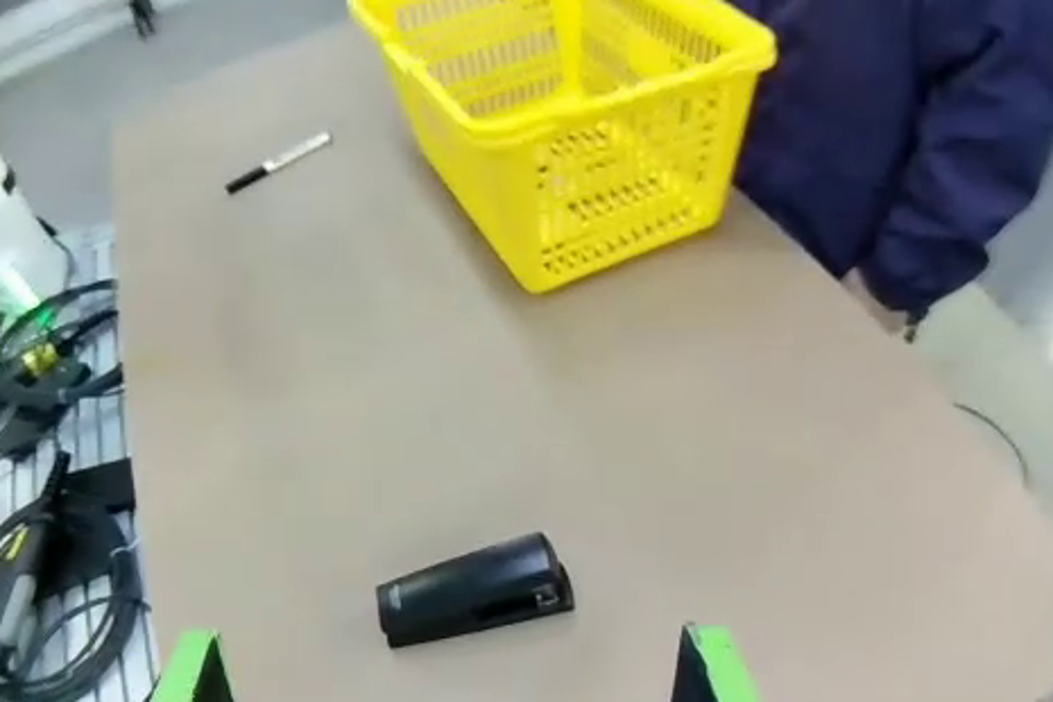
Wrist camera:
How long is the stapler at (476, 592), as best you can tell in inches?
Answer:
4.5
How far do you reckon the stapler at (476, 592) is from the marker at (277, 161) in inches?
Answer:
24.3
